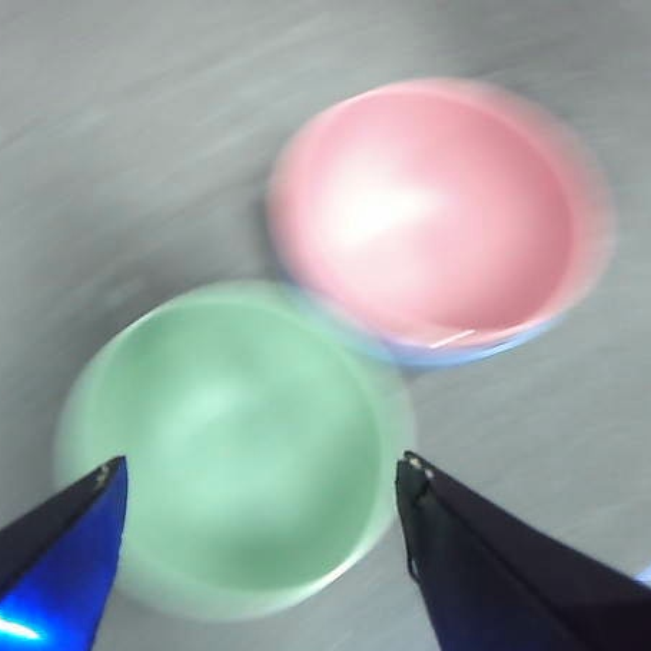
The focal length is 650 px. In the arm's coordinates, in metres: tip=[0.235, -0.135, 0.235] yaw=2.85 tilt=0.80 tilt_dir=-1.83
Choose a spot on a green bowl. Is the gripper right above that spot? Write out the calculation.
Green bowl: at (261, 437)
Where the gripper would land: (282, 586)
Error right in the picture ~ -0.011 m
Error up in the picture ~ 0.077 m
Picture right, in the arm's axes = (cos(yaw), sin(yaw)) = (cos(2.85), sin(2.85)) = (-0.958, 0.287)
Picture up, in the arm's axes = (-sin(yaw), cos(yaw)) = (-0.287, -0.958)
Move = error right * picture right + error up * picture up = -0.011 * (-0.958, 0.287) + 0.077 * (-0.287, -0.958) = (-0.012, -0.077) m
New position = tip + move = (0.235, -0.135) + (-0.012, -0.077) = (0.223, -0.212) m
Length of the move = sqrt((-0.012)**2 + (-0.077)**2) = 0.078 m
Lined up (within 0.02 m)? 0.078 >= 0.02, so no
